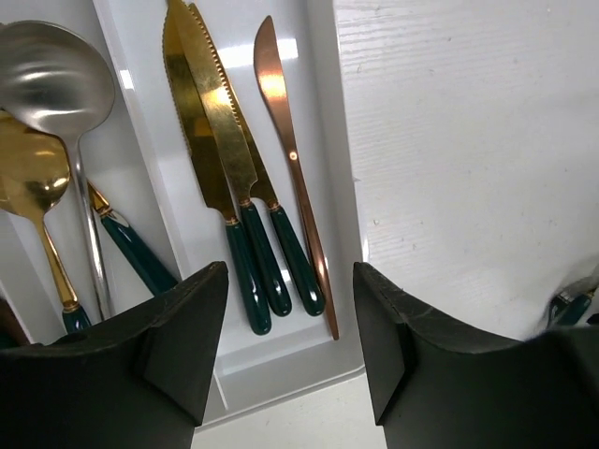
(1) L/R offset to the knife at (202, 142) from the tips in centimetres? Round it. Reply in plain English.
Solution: The off-center distance of the knife at (202, 142) from the gripper centerline is 5 cm to the left.
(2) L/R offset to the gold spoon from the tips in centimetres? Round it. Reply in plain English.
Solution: The off-center distance of the gold spoon from the gripper centerline is 13 cm to the left.
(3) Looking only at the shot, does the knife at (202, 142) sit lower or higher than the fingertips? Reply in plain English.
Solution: In the shot, the knife at (202, 142) appears higher than the fingertips.
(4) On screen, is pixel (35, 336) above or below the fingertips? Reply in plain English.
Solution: Pixel (35, 336) appears below the fingertips in the photo.
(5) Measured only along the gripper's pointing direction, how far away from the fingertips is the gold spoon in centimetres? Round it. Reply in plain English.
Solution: The remaining forward travel before the fingers are even with the gold spoon is 6 cm.
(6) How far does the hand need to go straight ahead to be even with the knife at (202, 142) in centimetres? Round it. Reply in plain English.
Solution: Depth-wise, along the approach, the knife at (202, 142) lies in front of the fingers by 8 cm.
